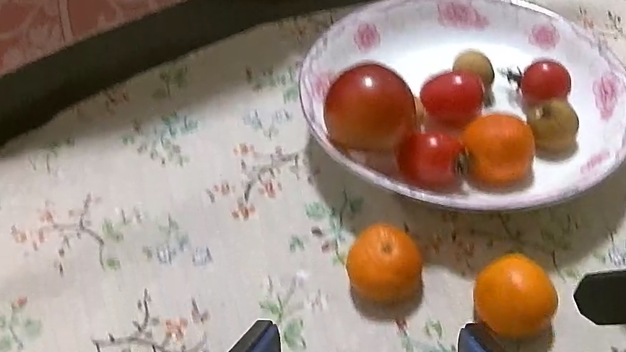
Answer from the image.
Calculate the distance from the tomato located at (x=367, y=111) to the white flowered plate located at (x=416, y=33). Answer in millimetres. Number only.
127
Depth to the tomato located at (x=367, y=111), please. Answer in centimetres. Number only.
23.1
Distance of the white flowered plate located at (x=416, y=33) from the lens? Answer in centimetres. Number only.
33.2
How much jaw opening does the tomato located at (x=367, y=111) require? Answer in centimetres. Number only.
4.1
